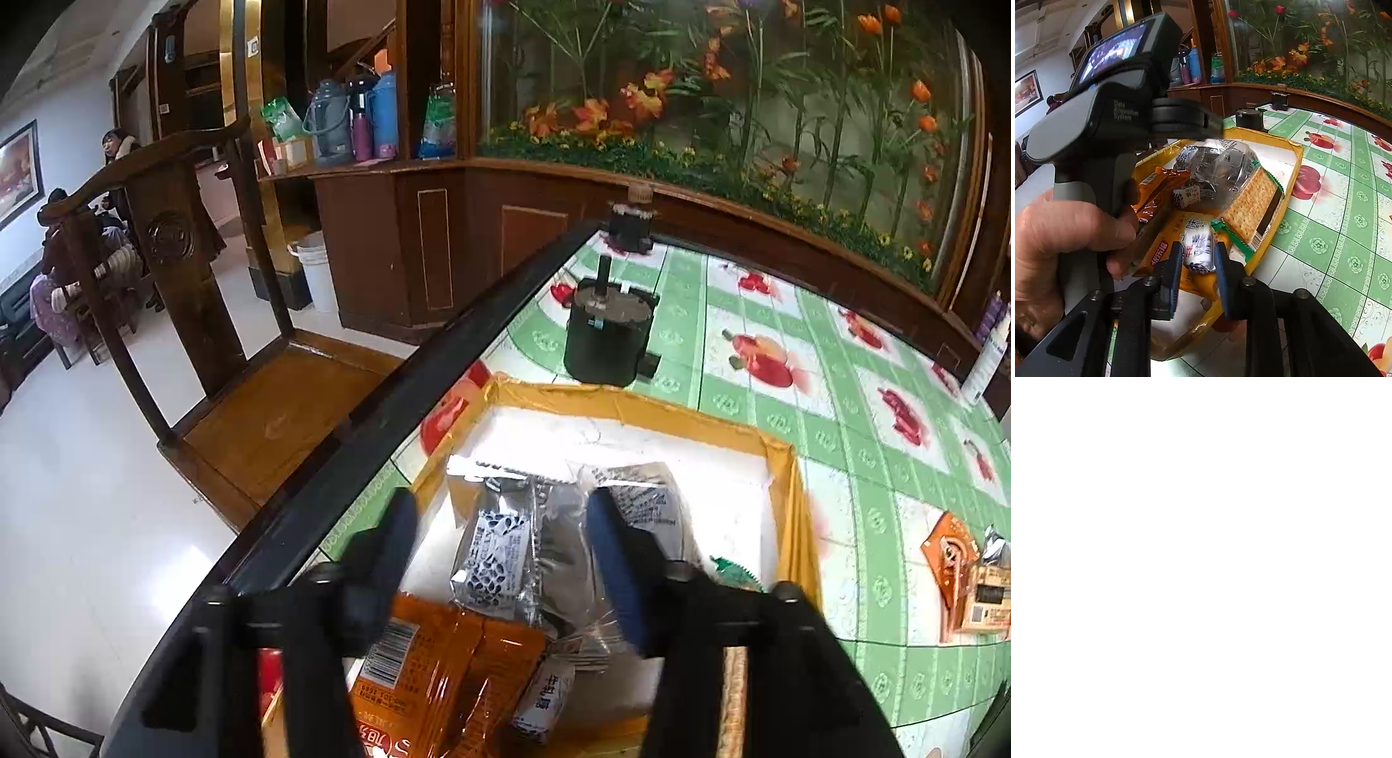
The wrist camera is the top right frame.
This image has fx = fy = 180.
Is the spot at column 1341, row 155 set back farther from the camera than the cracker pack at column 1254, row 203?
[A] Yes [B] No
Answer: A
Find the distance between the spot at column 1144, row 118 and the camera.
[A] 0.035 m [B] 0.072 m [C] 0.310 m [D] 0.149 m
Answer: B
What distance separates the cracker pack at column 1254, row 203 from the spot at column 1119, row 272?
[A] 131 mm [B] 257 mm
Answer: A
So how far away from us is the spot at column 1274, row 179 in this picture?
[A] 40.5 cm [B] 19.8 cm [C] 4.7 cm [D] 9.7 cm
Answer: B
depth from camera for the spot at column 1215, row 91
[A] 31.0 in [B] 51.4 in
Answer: B
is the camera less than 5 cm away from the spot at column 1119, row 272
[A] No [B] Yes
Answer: A
